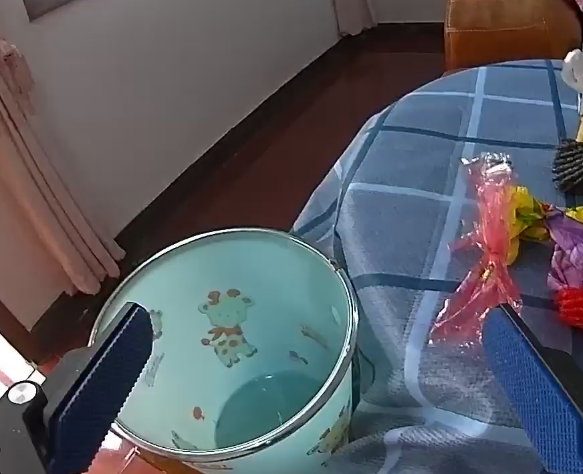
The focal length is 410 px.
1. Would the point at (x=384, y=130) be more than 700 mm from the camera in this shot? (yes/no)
no
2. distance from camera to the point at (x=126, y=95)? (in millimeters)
Looks like 1242 mm.
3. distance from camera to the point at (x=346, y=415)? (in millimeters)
317 mm.
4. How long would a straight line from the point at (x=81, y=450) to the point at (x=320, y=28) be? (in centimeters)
Around 251.3 cm.
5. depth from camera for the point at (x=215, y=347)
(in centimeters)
About 46.2 cm.
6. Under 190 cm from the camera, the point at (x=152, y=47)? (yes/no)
yes
